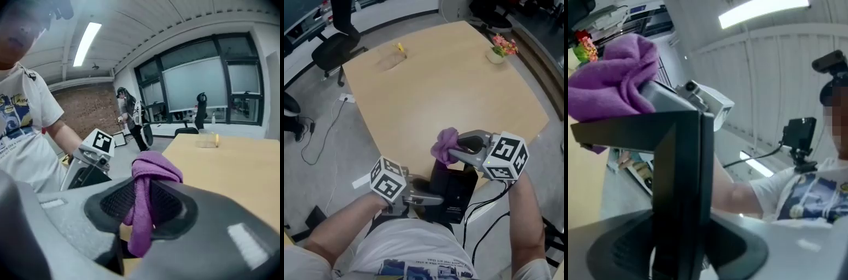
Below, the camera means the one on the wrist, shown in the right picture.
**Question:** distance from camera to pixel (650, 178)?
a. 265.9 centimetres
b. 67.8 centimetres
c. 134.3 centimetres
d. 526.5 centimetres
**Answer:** a.

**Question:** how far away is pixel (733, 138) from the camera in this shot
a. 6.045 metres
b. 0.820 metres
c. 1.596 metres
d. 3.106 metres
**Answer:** d.

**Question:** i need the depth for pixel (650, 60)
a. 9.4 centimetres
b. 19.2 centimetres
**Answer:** a.

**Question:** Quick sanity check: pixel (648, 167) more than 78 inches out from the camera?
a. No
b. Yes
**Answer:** b.

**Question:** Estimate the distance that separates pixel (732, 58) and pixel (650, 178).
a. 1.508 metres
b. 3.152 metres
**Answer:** b.

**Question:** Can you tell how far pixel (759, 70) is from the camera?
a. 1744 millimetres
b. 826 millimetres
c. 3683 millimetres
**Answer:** a.

